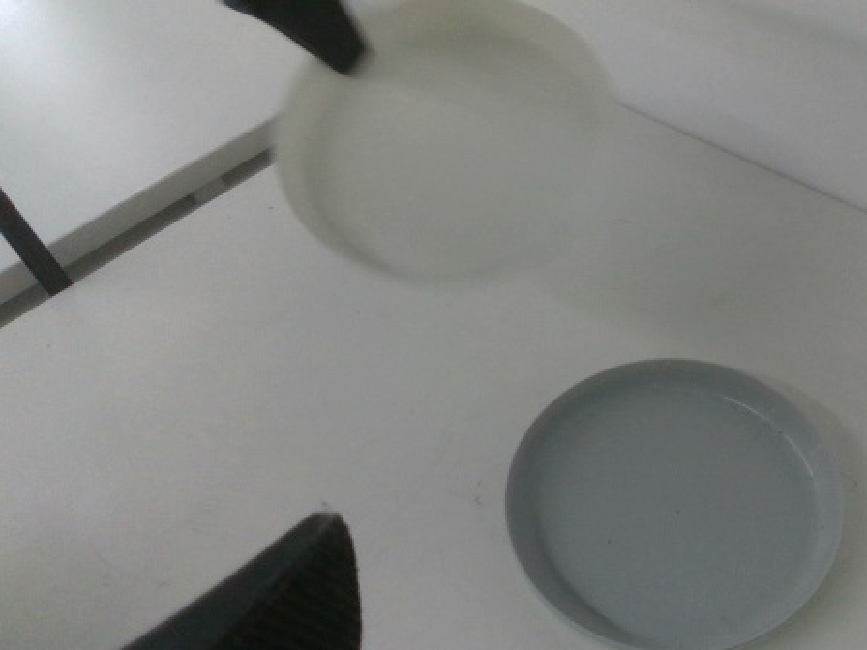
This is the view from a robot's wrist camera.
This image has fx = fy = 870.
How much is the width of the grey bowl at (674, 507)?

roughly 180 millimetres

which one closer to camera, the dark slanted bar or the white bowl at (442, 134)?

the white bowl

